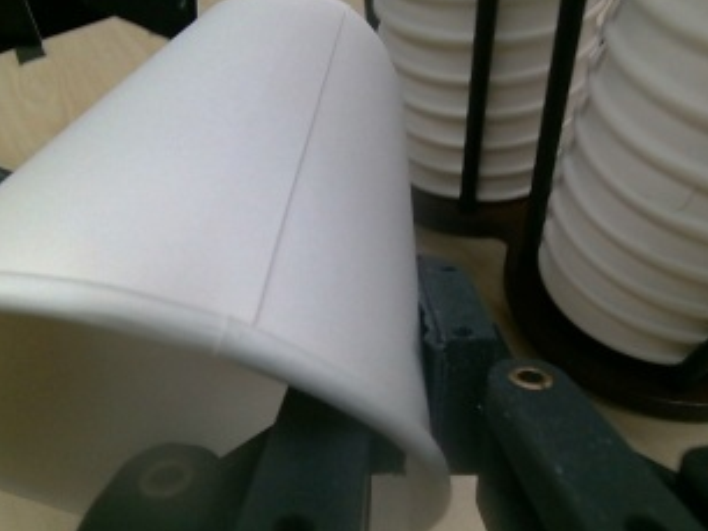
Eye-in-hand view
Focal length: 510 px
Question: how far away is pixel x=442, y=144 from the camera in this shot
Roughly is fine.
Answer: 204 mm

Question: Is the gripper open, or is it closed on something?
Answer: It is closed on the wall of a white paper cup, with one finger inside the cup and one outside.

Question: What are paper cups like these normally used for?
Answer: They are normally used for holding drinks.

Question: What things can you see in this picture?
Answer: White paper cups, a dark cup holder, gripper fingers, a tabletop

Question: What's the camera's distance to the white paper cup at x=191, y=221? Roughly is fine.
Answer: 55 mm

